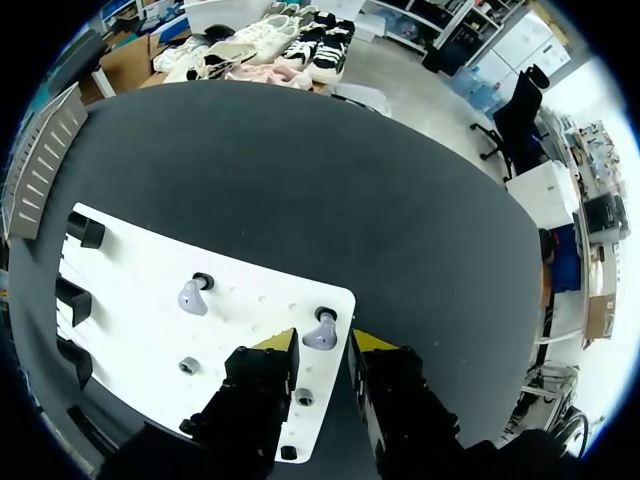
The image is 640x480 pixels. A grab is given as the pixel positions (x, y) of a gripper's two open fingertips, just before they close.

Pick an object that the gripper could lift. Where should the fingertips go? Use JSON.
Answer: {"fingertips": [[299, 306], [333, 351]]}

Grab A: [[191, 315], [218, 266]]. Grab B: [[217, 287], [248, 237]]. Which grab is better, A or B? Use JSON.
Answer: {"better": "A", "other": "finger_hits_object"}

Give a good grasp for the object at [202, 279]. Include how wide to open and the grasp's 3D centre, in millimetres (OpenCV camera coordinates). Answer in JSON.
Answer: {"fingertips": [[179, 290], [233, 293]], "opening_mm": 37, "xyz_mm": [-72, 25, 112]}

